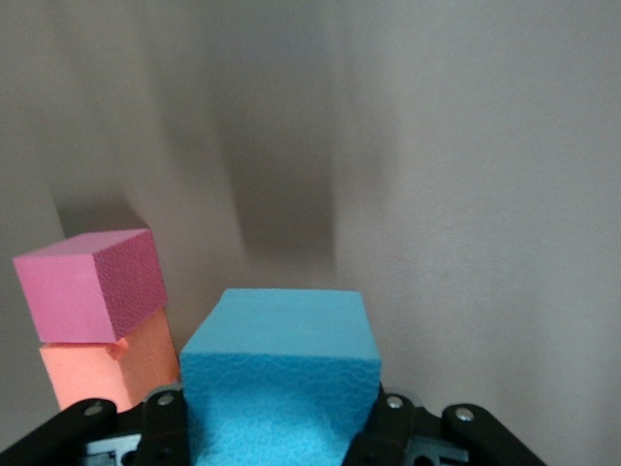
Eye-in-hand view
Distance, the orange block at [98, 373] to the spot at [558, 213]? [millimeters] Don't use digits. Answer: three hundred six millimetres
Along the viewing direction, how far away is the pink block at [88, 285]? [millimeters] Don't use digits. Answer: two hundred twenty-seven millimetres
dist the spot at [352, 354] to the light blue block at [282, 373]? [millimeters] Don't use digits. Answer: twenty-one millimetres
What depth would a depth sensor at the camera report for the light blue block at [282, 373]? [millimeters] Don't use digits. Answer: one hundred eleven millimetres
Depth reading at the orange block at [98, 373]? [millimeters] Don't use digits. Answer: two hundred forty-four millimetres
